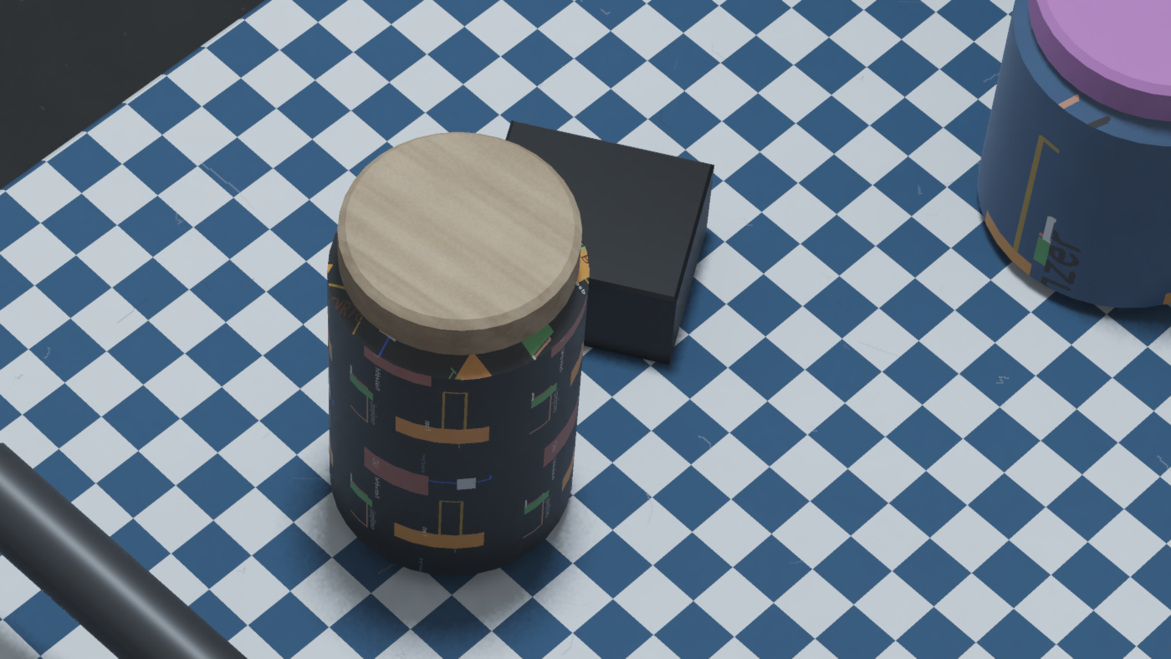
- Find which of the spot at pixel (43, 8) and the jar seen at (455, 352) lies farther from the camera.
- the spot at pixel (43, 8)
- Estimate the distance between the camera and the spot at pixel (769, 162). I need it in inches.
- around 46.6 inches
- Estimate the true distance between the spot at pixel (595, 273) and the jar seen at (455, 352). I need it in inches.
- around 4.7 inches
- camera to the spot at pixel (595, 273) distance pls
I need it in inches.
- around 43.9 inches
- What's the range from the camera to the spot at pixel (895, 334) (inches)?
- around 45.3 inches
- I need to know if the spot at pixel (1090, 191) is closer than 90 inches to the camera. Write 1 for yes and 0 for no.
- 1
- What's the camera depth reading for the spot at pixel (869, 385) (inches)?
- around 44.8 inches
- Find the depth of the spot at pixel (1024, 237). I need it in inches.
- around 45.1 inches
